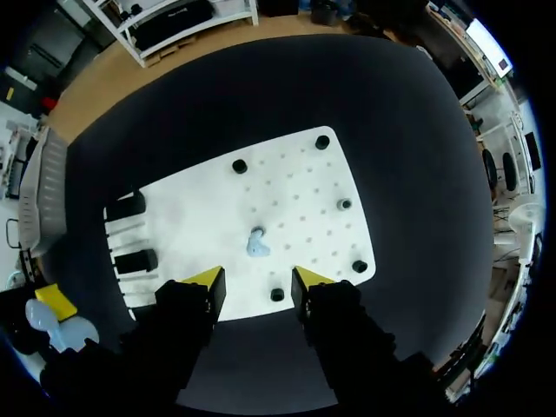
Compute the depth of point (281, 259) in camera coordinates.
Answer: Its depth is about 159 mm.
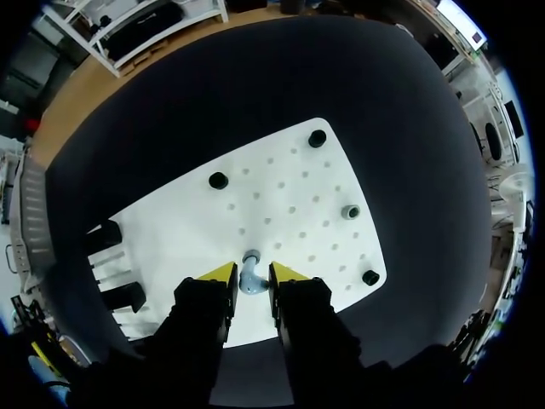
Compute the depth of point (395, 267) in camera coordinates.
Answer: Its depth is about 127 mm.
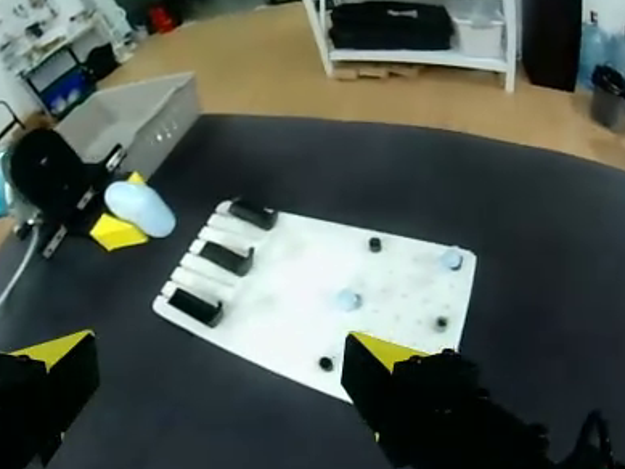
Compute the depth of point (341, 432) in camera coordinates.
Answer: Its depth is about 238 mm.
